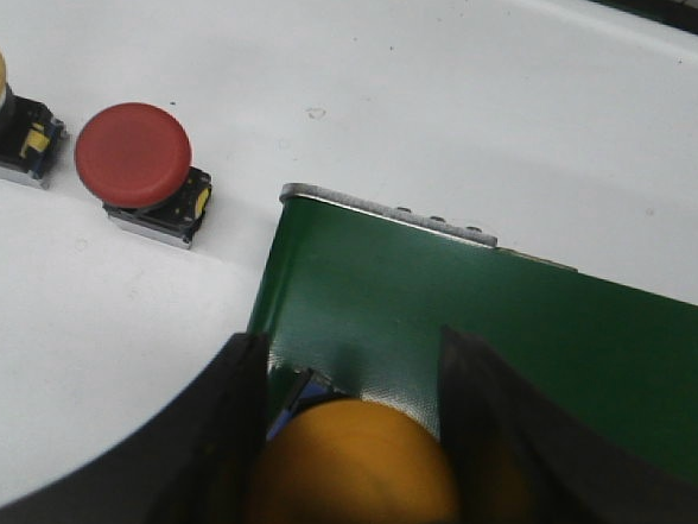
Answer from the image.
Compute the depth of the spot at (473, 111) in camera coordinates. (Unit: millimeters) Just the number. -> 306
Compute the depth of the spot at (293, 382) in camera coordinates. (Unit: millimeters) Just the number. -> 196
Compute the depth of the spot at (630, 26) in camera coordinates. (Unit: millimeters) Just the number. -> 332
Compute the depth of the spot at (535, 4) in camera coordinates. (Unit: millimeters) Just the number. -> 327
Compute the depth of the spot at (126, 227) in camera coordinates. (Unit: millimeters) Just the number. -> 259
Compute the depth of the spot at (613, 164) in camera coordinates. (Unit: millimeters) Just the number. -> 309
